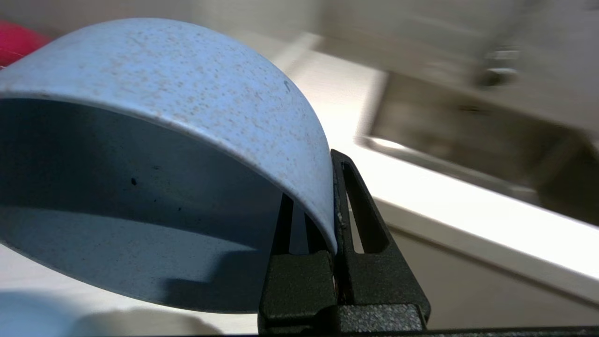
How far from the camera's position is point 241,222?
0.194m

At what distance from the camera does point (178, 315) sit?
0.881 ft

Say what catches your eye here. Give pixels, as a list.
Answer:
- counter (421,187)
